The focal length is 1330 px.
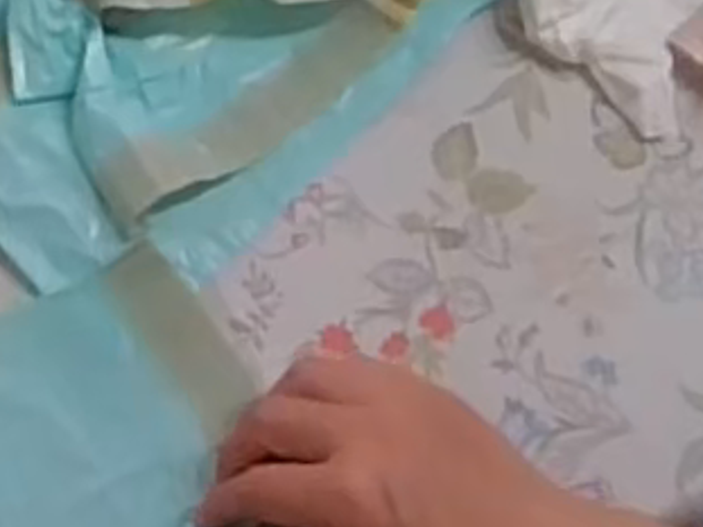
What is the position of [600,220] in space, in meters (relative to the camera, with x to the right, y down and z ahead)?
(0.103, -0.018, 0.557)

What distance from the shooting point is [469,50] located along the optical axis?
580 millimetres

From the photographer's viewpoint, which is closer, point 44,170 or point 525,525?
point 525,525

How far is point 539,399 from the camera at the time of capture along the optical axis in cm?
53.3

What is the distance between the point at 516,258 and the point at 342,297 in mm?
74

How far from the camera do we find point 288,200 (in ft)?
1.849

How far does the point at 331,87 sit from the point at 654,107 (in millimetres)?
139

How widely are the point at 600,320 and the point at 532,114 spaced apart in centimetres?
9.5

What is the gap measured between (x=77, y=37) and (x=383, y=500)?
244 millimetres

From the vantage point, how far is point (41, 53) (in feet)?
1.838

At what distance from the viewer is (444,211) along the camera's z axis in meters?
0.561

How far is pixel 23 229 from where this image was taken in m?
0.552

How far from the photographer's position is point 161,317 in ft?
1.755

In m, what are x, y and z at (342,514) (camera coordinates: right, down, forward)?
(-0.003, 0.085, 0.454)

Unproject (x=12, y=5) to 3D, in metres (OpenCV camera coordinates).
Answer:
(-0.146, -0.111, 0.566)

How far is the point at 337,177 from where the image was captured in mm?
567

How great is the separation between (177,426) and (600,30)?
0.244 m

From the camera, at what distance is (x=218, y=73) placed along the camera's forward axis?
1.901 feet

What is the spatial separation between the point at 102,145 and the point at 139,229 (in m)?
0.039

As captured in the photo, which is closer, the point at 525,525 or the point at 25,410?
the point at 525,525
